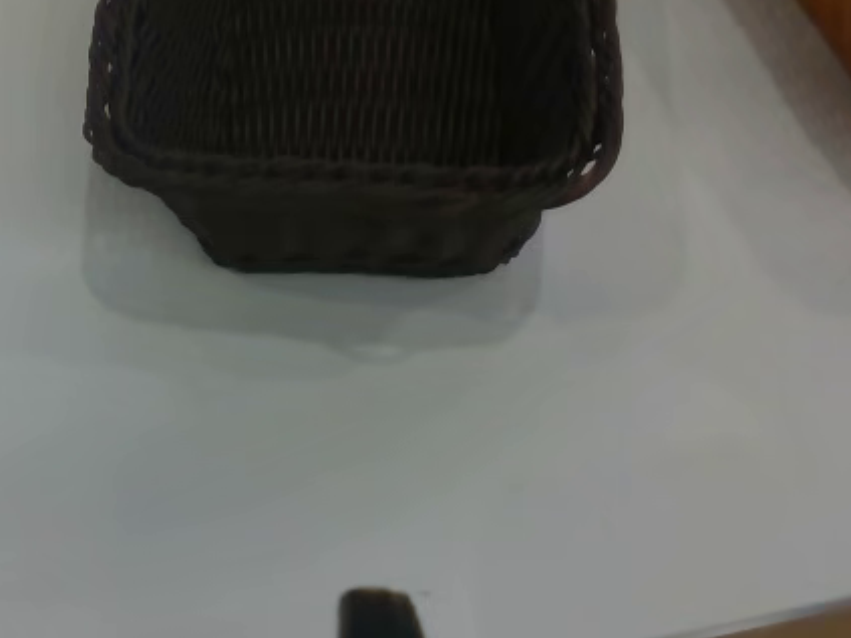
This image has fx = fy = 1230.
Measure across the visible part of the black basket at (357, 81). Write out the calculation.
True span: about 19.6 cm
Edges: (89, 87), (622, 87)
Apparent span = 622 - 89 = 533 px
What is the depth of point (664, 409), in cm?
52.7
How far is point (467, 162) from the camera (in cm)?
57.3
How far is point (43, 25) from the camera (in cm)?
61.6
